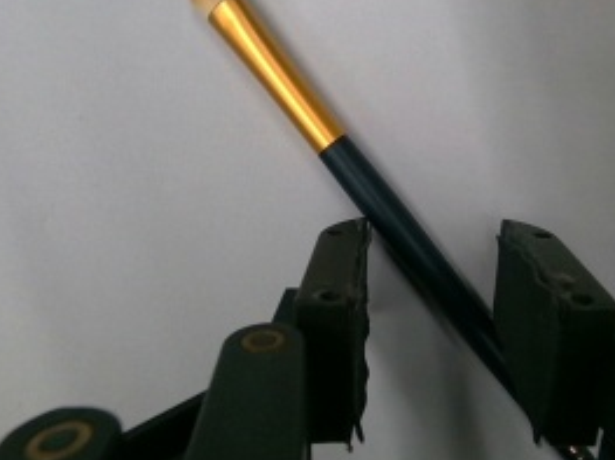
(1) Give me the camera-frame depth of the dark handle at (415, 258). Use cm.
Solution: 10.7 centimeters.
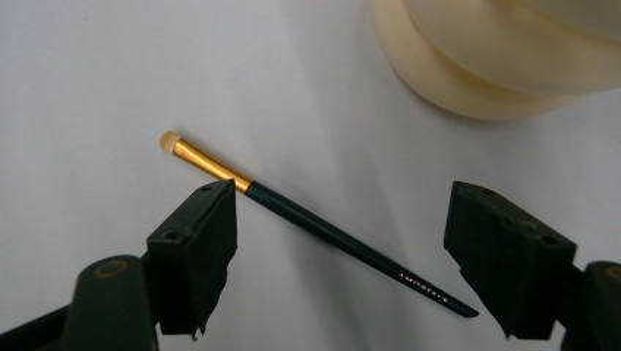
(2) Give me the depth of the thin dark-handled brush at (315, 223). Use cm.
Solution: 13.5 centimeters.
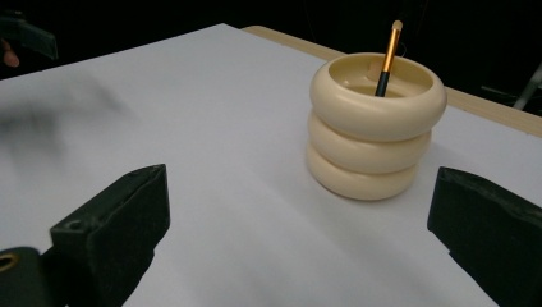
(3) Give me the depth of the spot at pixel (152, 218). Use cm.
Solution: 7.6 centimeters.
